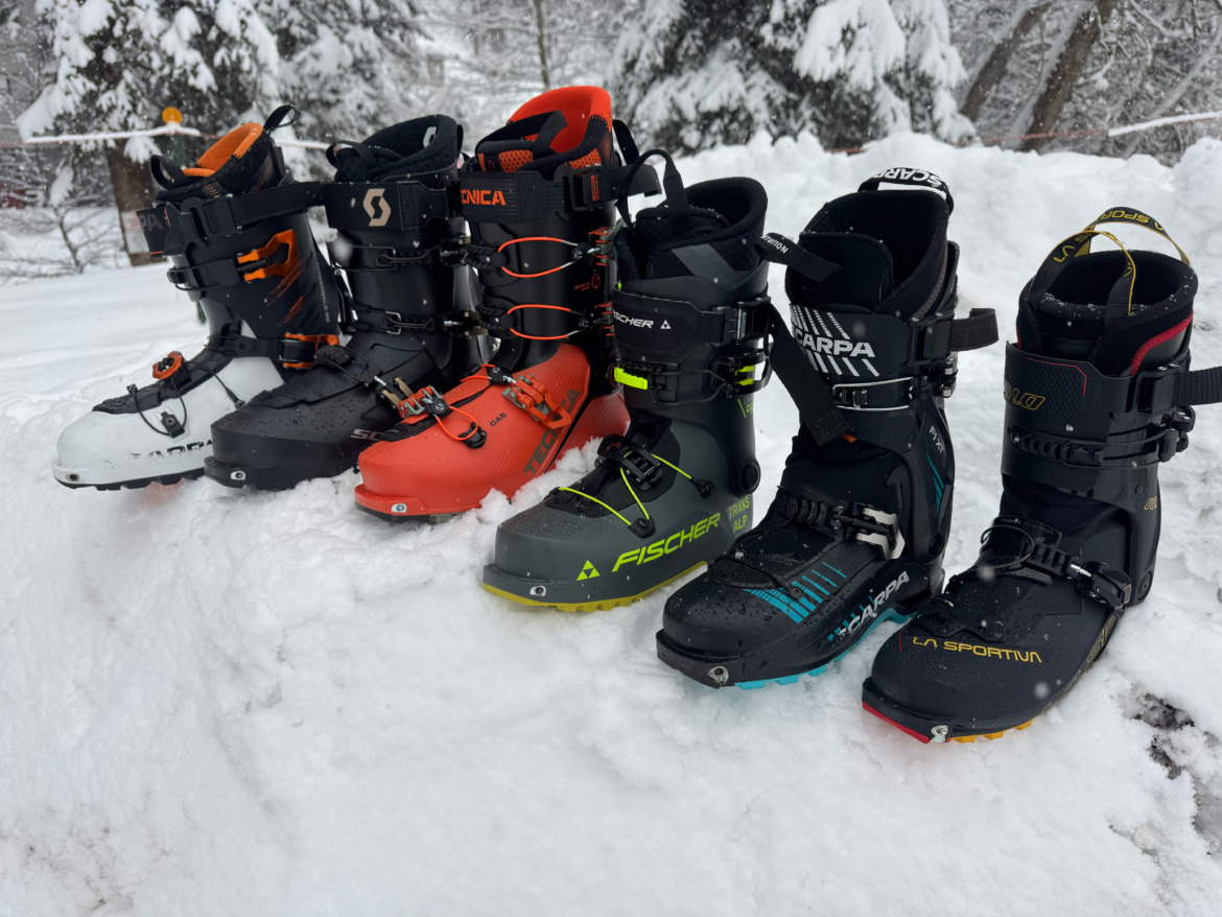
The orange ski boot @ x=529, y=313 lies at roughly 71.7 cm from the camera.
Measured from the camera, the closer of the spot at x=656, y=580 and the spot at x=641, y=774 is the spot at x=641, y=774.
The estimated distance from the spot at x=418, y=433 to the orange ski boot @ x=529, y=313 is 12.6 cm.
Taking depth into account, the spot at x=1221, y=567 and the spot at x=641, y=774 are 47.8 cm apart.
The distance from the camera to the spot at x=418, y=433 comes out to 68.7 cm.
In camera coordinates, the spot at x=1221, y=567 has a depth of 69.1 cm.
